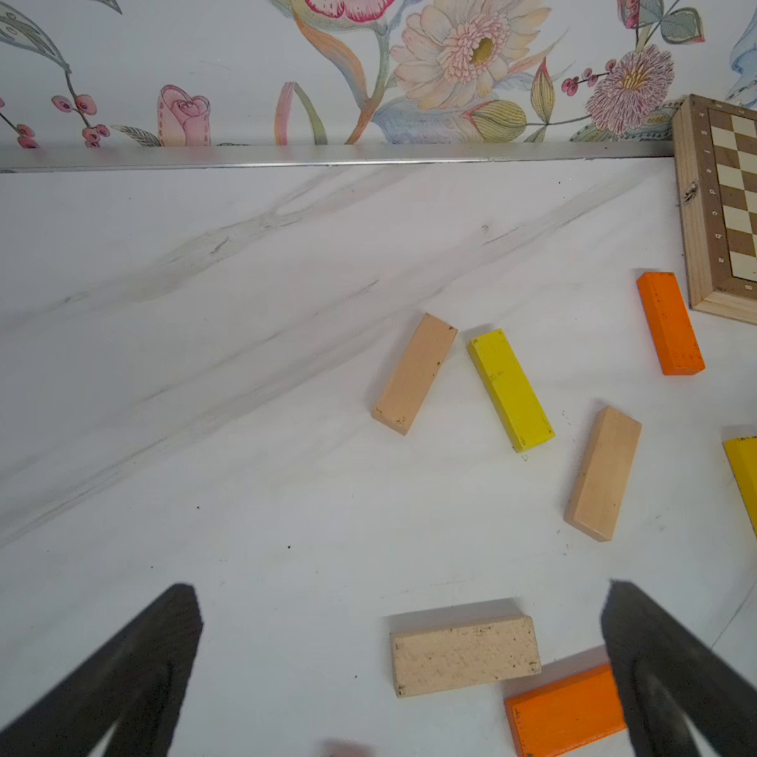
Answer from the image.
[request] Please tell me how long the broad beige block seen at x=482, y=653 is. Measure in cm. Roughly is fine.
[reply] 9cm
